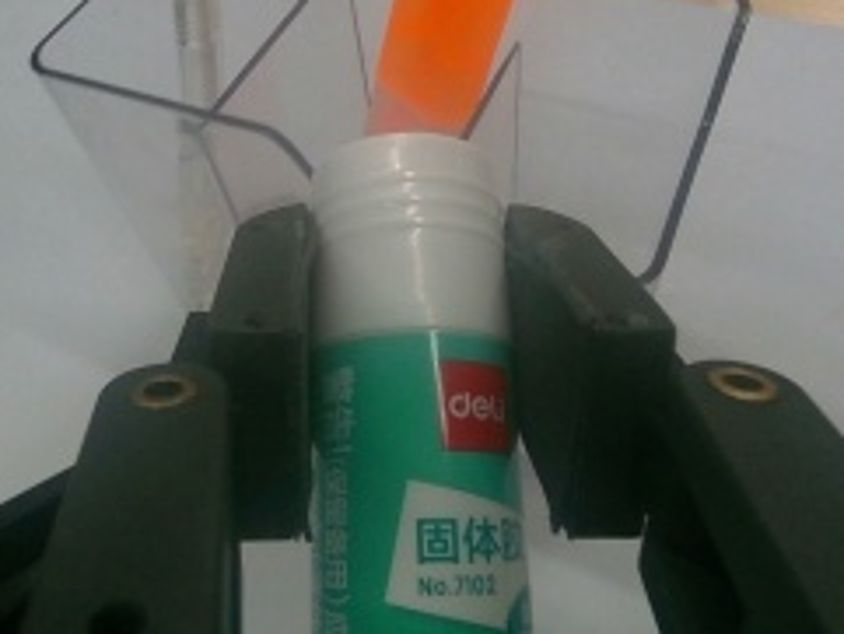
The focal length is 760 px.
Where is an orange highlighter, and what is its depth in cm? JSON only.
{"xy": [446, 5], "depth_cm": 14.3}
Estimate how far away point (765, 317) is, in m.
0.210
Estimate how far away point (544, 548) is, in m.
0.183
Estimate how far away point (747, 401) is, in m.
0.071
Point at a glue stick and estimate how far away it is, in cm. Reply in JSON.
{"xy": [411, 383], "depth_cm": 8.9}
